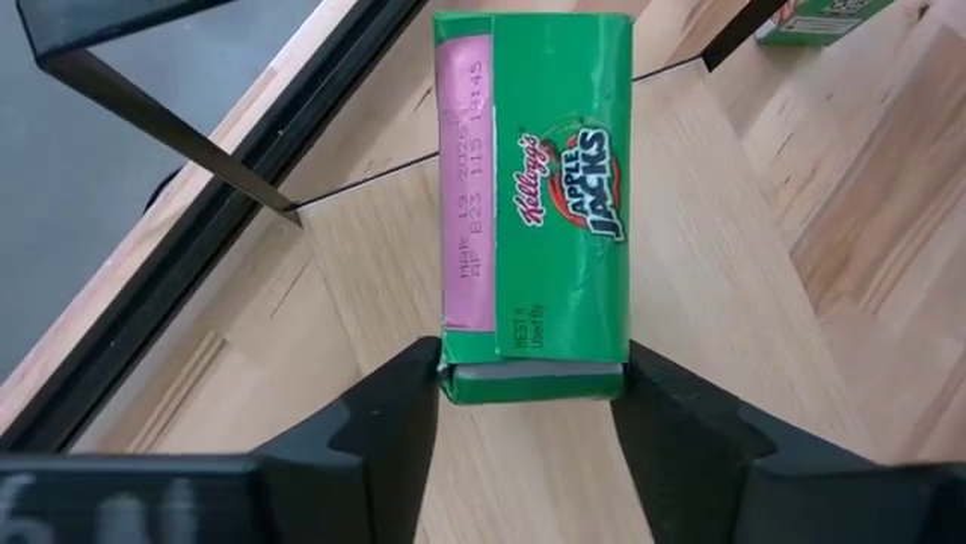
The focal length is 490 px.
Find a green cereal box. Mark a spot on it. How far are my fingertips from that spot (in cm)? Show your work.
Where the fingertips would meet: at (531, 361), depth ≈ 11.0 cm
Green cereal box: at (532, 67), depth ≈ 8.4 cm
Ahead = object depth − fingertip depth = 8.4 − 11.0 = -2.6 cm
Right of the fingertips ≈ -0.2 cm
Down from the fingertips ≈ -5.5 cm
Total distance = √(ahead² + right² + down²) = √((-2.6)² + (-0.2)² + (-5.5)²) = 6.1 cm
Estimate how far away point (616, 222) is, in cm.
8.4
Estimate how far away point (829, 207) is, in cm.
27.1
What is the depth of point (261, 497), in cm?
3.6
